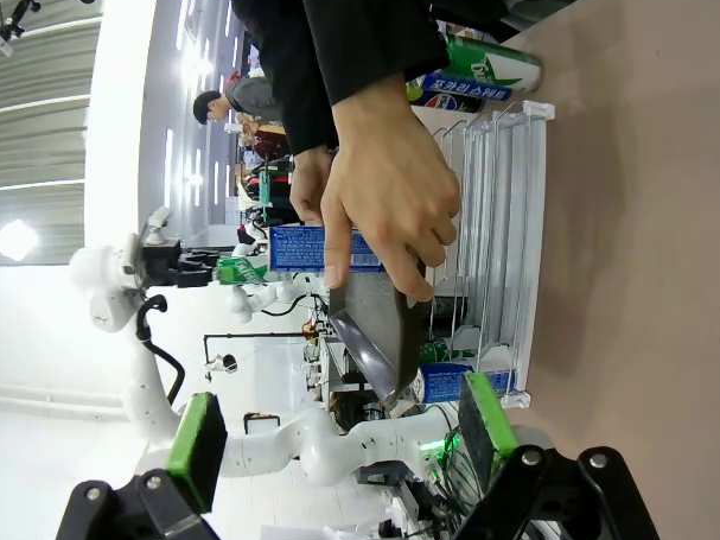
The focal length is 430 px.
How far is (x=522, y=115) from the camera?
0.489 m

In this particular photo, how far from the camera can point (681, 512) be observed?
25.1 cm

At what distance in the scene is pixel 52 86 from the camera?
3.417 metres

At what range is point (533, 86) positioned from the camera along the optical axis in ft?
1.569

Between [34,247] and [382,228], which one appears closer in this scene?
[382,228]

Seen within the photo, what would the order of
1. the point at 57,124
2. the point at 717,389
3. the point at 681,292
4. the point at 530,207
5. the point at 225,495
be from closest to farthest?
the point at 717,389 < the point at 681,292 < the point at 530,207 < the point at 225,495 < the point at 57,124

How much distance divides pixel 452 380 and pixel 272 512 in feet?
10.292

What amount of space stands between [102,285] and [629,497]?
854 millimetres

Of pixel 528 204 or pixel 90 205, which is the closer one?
pixel 528 204

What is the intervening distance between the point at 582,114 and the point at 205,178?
20.837 ft

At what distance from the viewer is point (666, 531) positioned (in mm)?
263

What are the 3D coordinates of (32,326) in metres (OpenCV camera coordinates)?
(-3.468, 0.583, 3.609)

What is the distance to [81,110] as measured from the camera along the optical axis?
3.555 metres

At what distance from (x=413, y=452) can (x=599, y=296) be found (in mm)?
811

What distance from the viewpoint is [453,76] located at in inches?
18.73

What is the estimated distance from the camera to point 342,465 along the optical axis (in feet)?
3.233

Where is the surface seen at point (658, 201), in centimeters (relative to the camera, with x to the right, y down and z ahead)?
(26.2, -6.2, 31.2)

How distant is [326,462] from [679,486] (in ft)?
2.761

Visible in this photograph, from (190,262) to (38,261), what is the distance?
416.8cm

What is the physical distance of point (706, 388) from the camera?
0.832 ft

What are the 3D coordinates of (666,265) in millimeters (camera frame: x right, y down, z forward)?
(263, -5, 306)

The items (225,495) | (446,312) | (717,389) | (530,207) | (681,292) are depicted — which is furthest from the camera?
(225,495)
